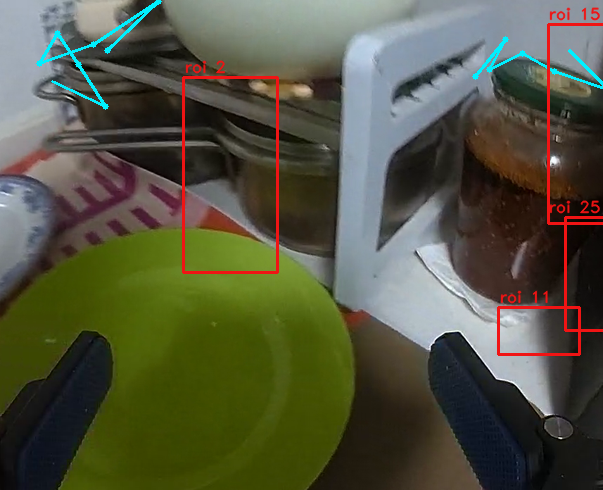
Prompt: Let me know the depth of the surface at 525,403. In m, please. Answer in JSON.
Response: {"estimate_m": 0.078}

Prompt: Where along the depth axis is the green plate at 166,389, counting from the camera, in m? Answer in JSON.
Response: {"estimate_m": 0.220}

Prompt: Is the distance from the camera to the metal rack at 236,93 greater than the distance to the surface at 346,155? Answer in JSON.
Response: {"estimate": true}

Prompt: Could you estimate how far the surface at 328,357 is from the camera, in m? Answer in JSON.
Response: {"estimate_m": 0.219}

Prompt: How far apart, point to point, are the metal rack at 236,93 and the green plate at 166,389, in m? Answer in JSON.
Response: {"estimate_m": 0.166}

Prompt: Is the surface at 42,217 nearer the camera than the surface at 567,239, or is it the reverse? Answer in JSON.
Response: {"estimate": "surface at 567,239"}

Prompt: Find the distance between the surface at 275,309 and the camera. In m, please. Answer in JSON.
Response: {"estimate_m": 0.252}

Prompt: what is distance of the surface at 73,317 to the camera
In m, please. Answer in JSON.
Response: {"estimate_m": 0.247}

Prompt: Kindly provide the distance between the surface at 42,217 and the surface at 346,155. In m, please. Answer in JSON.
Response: {"estimate_m": 0.272}

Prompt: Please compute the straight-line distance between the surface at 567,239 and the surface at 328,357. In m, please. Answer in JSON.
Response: {"estimate_m": 0.150}

